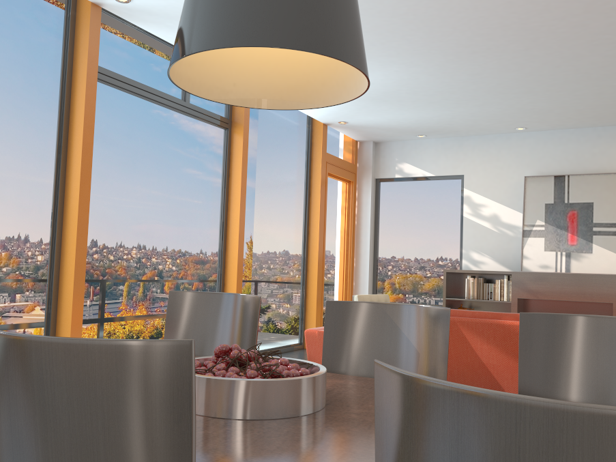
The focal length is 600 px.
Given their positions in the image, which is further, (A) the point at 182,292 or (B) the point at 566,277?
(B) the point at 566,277

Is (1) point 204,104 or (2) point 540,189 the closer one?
(1) point 204,104

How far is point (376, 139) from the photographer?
940cm

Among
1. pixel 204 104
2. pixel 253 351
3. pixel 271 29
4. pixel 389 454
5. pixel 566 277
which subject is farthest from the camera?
pixel 566 277

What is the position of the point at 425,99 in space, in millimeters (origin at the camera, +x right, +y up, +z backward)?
(1392, 1554, -7183)

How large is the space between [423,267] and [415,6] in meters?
5.15

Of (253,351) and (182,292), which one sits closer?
(253,351)

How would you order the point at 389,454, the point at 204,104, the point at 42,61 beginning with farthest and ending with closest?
the point at 204,104 > the point at 42,61 > the point at 389,454

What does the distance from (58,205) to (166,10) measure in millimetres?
1792

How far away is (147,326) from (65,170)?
1.67 meters

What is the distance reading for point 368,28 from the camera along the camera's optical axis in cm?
514

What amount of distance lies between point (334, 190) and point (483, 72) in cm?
338

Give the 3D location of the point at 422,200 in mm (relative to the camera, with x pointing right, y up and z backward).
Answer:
(1760, 472, -9300)

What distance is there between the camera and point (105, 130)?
5.19m

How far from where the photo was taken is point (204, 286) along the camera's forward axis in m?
6.43

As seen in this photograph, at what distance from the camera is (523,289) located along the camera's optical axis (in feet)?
25.6

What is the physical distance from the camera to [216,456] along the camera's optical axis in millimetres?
1174

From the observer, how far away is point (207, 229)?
6.47 meters

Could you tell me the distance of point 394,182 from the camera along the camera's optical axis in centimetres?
953

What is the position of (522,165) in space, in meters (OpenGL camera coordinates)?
(3.04, 0.93, -8.58)

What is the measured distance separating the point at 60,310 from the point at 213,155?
251 centimetres

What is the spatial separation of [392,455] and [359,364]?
158 cm

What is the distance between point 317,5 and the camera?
150 centimetres
